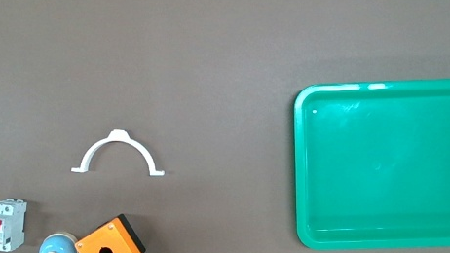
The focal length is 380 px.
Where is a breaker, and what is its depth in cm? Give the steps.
Position in the image: (2, 232)
Edge pixels: (0, 250), (4, 199)
Apparent size = √((4 − 0)² + (250 − 199)²) = 51 px
Real size ≈ 8.0 cm
Distance from the camera = focal length × real size / apparent size = 380 × 8.0 / 51 = 59.6 cm
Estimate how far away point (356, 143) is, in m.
0.614
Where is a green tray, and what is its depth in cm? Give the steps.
Position in the image: (402, 159)
Edge pixels: (401, 81), (405, 246)
Apparent size = √((405 − 401)² + (246 − 81)²) = 165 px
Real size ≈ 26.2 cm
Distance from the camera = focal length × real size / apparent size = 380 × 26.2 / 165 = 60.3 cm
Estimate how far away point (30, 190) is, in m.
0.641
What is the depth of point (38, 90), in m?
0.625
